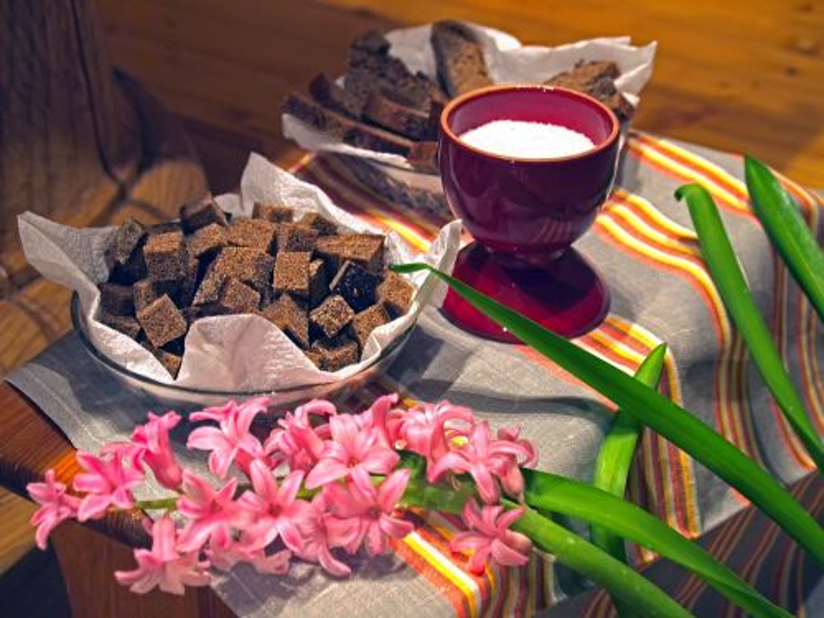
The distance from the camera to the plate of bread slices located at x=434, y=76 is 118.4 centimeters.
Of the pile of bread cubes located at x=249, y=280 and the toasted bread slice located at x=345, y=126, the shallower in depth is the pile of bread cubes.
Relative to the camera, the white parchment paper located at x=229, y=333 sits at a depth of 87.3 centimeters.
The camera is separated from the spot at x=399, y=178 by 107.5 centimeters.
